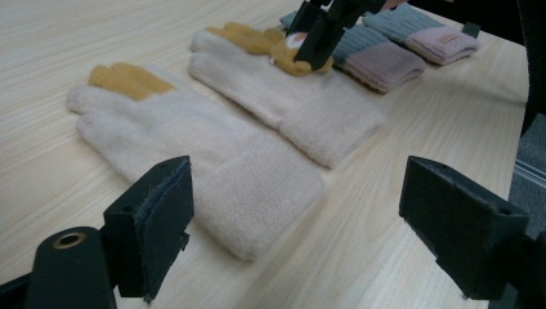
The surface at [508, 35] or the surface at [61, 243]: which one is farther away from the camera? Answer in a sentence.
The surface at [508, 35] sits farther back.
Compute the norm of the vector from the surface at [171, 202] to the surface at [471, 295]. Answer in a sentence.
It's about 0.083 m.
Which is more close to camera, the surface at [171, 202] or the surface at [335, 192]? Answer in a sentence.
That would be the surface at [171, 202].
nearer the camera? the surface at [101, 246] or the surface at [206, 26]
Answer in a sentence.
It looks like the surface at [101, 246] is nearer.
Can you estimate how far the surface at [61, 243] is from the surface at [101, 246]? Answer in a sentence.
The distance is about 0.010 m.
For this image, determine the depth of the surface at [471, 295]. Tell me briefly.
0.071 m, roughly.
